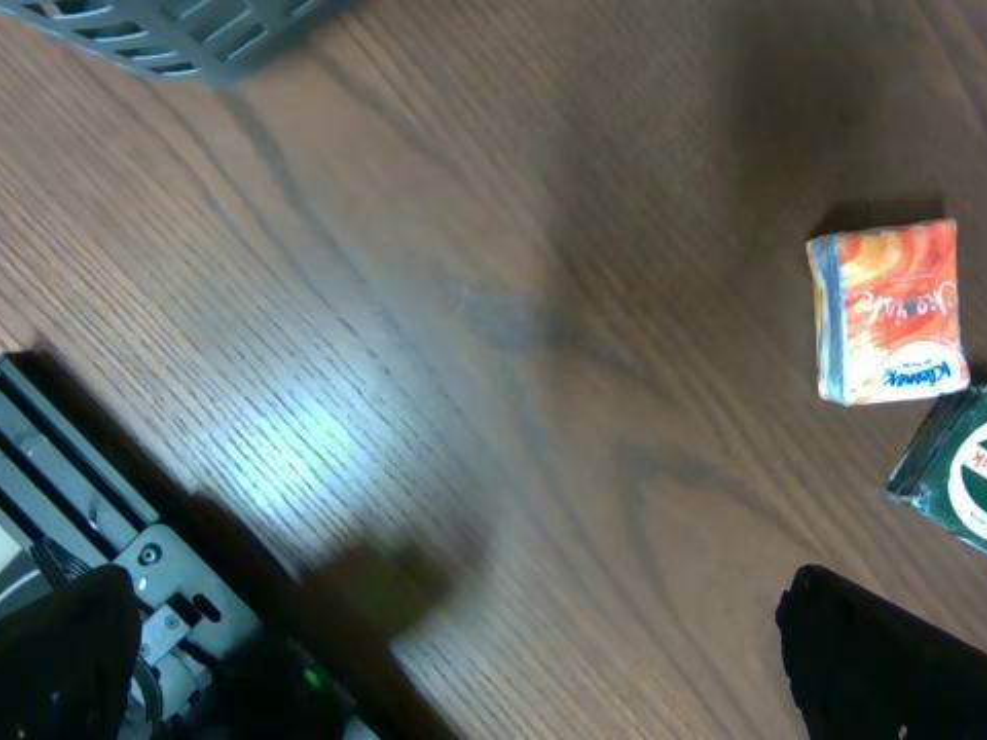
Q: Tool tip moves 500 mm along its heading. Still short of the orange packet at (891, 309) afterwards?
A: Yes B: No
A: B: No
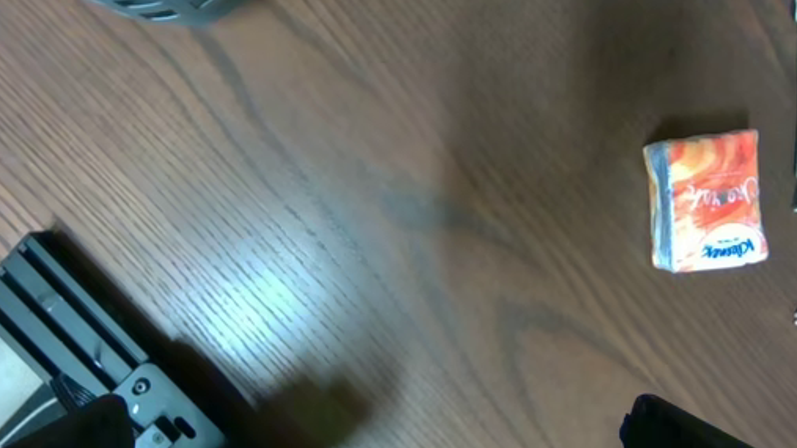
Q: Tool tip moves 300 mm along its heading. Still short of the orange packet at (708, 198) afterwards?
A: No B: Yes
A: A: No
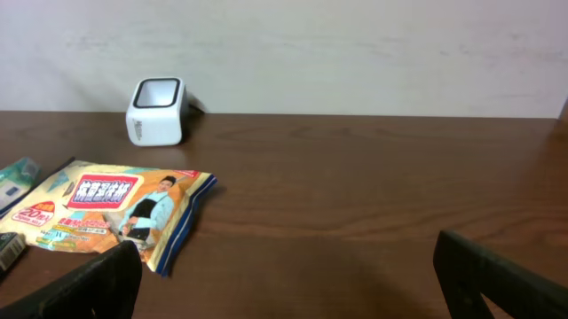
Q: Tool tip moves 700 mm along its heading. Still short of the white barcode scanner at (158, 110) afterwards?
A: No B: Yes
A: A: No
